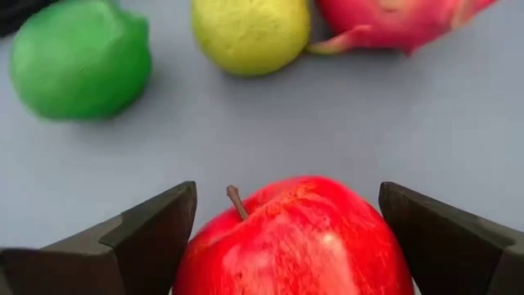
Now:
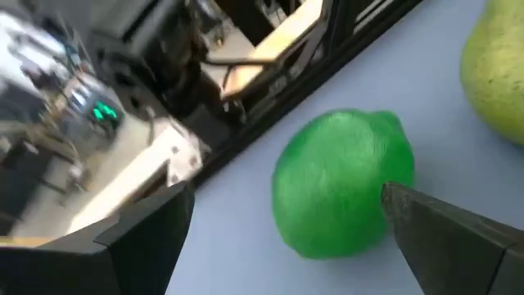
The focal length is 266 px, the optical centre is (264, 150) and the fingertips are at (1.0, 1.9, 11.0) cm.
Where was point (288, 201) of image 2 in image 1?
[24, 64]
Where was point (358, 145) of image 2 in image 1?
[103, 25]
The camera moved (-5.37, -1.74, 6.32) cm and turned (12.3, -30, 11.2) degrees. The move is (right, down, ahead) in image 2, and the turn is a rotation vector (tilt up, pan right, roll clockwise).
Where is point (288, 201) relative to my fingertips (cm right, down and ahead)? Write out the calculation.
In image 1: (24, 64)
Lens distortion: small
With the camera's turn undone = (24, 64) rotated by (-12.3, 30, -11.2) degrees = (206, 161)
Disparity in x = 206 - 288 = -82 px
Pixels from centre = 206 - 264 = -58 px
Depth = (focal length * move right - pixels from centre * move ahead) / disparity = (266 * (-5.37) - (-58) * 6.32) / (-82) = (-1428.42 - (-366.56)) / (-82) = -1061.86 / (-82) = 12.9 cm
Right of the camera = (x - centre x) * depth / focal length = (288 - 264) * 12.9 / 266 = 1.2 cm
Down from the camera = (y - centre y) * depth / focal length = (201 - 150) * 12.9 / 266 = 2.5 cm
From the fingertips = (right, down, depth) - fingertips = (1.2, 2.5, 12.9) - (1.0, 1.9, 11.0) = (0.2, 0.6, 1.9) cm
If I closed now, would that point be between the fingertips? no
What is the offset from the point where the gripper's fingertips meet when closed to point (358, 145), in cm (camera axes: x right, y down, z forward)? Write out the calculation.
In image 1: (103, 25)
Lens distortion: small
With the camera's turn undone = (103, 25) rotated by (-12.3, 30, -11.2) degrees = (251, 117)
Disparity in x = 251 - 358 = -107 px
Pixels from centre = 251 - 264 = -13 px
Depth = (focal length * move right - pixels from centre * move ahead) / disparity = (266 * (-5.37) - (-13) * 6.32) / (-107) = (-1428.42 - (-82.16)) / (-107) = -1346.26 / (-107) = 12.6 cm
Right of the camera = (x - centre x) * depth / focal length = (358 - 264) * 12.6 / 266 = 4.5 cm
Down from the camera = (y - centre y) * depth / focal length = (145 - 150) * 12.6 / 266 = -0.2 cm
From the fingertips = (right, down, depth) - fingertips = (4.5, -0.2, 12.6) - (1.0, 1.9, 11.0) = (3.5, -2.1, 1.6) cm
If I closed now, would that point be between the fingertips? no
